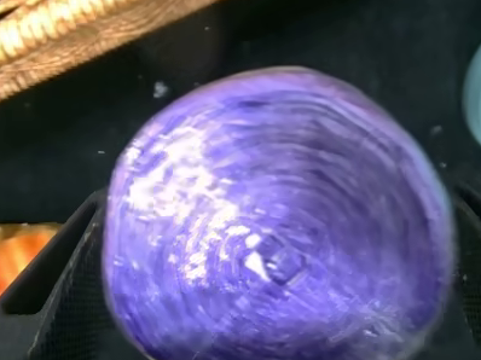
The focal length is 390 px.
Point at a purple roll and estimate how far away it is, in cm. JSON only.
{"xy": [278, 251], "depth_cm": 6.4}
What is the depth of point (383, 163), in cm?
6.4
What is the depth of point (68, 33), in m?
0.098
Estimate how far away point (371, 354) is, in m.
0.071
